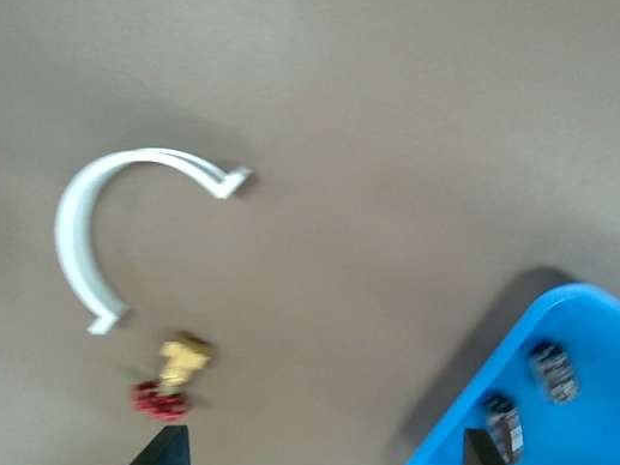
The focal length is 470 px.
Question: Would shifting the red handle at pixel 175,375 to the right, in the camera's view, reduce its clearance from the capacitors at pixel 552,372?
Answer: yes

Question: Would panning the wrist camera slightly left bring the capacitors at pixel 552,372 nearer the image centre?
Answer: no

